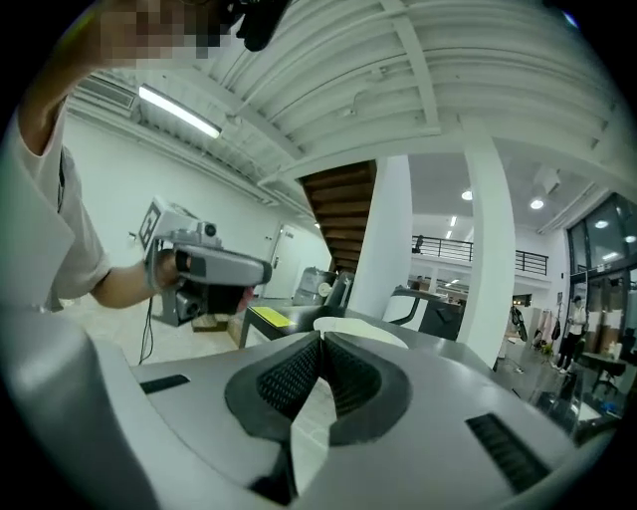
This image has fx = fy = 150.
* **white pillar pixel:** <383, 249>
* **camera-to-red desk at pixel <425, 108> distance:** Not in the image.
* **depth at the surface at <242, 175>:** 9.3 ft.
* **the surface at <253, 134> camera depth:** 5.8 ft.
